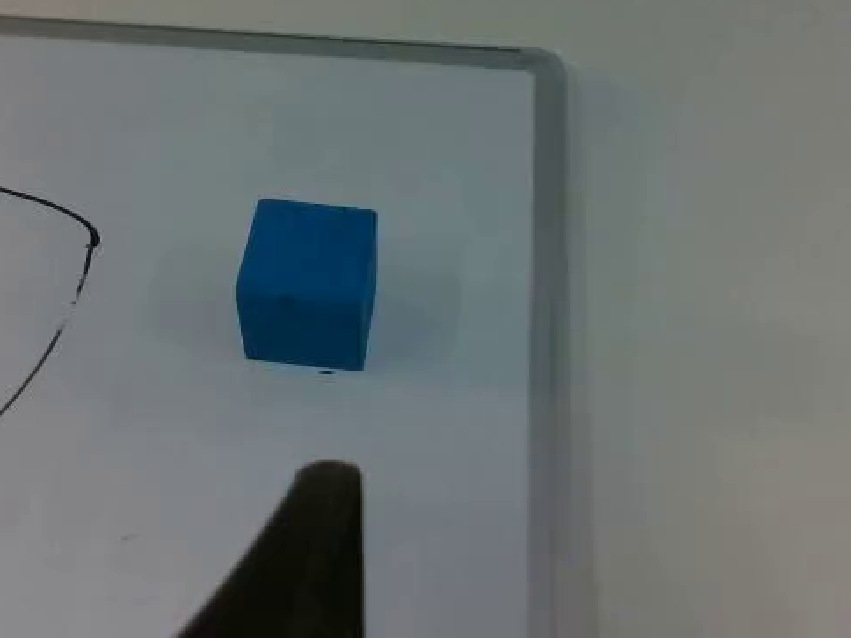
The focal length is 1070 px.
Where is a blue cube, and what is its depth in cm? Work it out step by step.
Pixel: (310, 264)
Opposite edges: (297, 362), (314, 204)
Span in pixels = √((314 - 297)² + (362 - 204)²) = 159 px
Actual span ≈ 6.5 cm
Distance from the camera = focal length · actual span / span in pixels = 1070 · 6.5 / 159 = 43.7 cm
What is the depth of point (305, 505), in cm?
10.5
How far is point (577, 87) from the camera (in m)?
0.57
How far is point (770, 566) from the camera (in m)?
0.40
